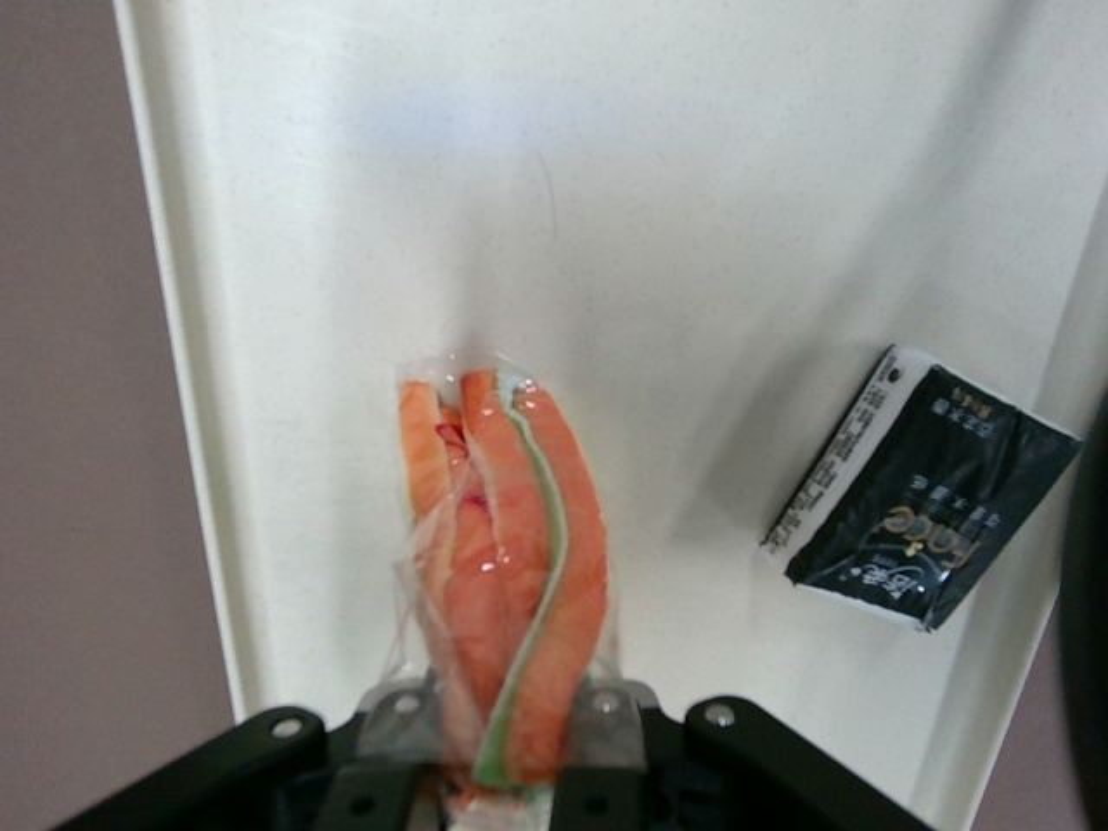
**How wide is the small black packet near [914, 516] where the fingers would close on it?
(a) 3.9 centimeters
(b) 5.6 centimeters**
(b)

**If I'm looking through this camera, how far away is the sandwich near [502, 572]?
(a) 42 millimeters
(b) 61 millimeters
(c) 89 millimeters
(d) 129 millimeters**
(d)

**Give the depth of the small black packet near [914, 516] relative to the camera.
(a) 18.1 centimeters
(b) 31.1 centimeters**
(a)

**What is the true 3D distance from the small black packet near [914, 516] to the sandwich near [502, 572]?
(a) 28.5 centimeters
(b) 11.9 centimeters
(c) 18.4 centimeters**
(b)

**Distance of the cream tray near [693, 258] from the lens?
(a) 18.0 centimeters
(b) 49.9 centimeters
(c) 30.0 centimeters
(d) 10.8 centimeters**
(a)

